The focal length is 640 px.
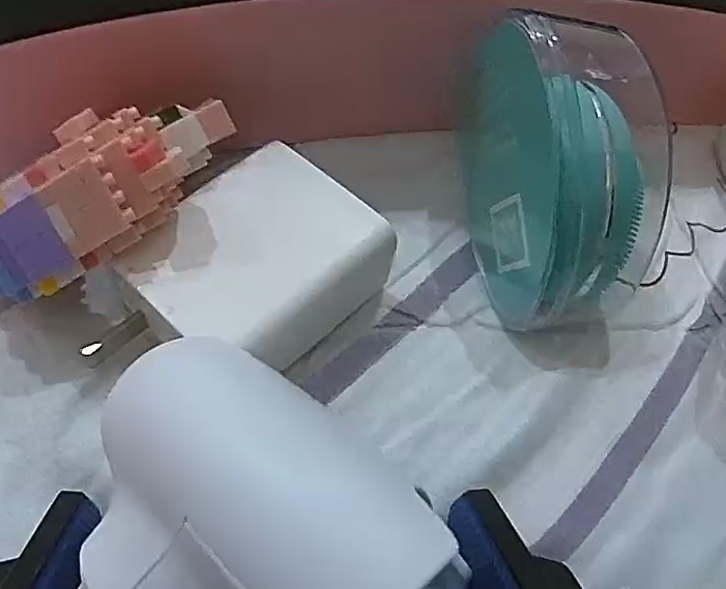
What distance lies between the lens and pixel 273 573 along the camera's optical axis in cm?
7.1

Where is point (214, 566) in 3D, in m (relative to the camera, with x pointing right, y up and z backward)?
(-0.018, -0.035, -0.074)

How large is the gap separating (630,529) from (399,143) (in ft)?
0.38

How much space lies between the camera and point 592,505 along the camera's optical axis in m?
0.12

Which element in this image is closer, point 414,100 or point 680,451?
point 680,451

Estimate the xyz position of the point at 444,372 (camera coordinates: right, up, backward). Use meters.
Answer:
(0.018, -0.016, -0.136)

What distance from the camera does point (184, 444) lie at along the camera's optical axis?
3.26 inches

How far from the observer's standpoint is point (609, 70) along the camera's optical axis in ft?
0.41

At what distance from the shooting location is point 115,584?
0.08 metres

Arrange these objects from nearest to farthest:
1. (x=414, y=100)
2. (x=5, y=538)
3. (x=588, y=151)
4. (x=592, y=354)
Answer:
1. (x=5, y=538)
2. (x=588, y=151)
3. (x=592, y=354)
4. (x=414, y=100)

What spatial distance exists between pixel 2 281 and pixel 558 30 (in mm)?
125

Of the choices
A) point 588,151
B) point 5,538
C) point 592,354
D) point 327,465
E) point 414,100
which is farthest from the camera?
point 414,100

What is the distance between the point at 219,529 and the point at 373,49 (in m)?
0.12

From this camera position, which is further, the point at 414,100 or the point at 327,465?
the point at 414,100

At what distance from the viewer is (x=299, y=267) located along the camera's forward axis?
0.407 feet

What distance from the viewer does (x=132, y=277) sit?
11.7 centimetres

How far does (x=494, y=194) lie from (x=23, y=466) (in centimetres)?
11.9

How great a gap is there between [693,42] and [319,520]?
0.579 feet

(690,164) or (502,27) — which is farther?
(690,164)

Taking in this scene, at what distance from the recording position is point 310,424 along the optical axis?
8.4 centimetres

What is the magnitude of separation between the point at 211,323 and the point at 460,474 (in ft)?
0.19

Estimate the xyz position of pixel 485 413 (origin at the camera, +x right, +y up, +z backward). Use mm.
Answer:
(26, -25, -132)

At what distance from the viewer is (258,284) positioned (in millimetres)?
121
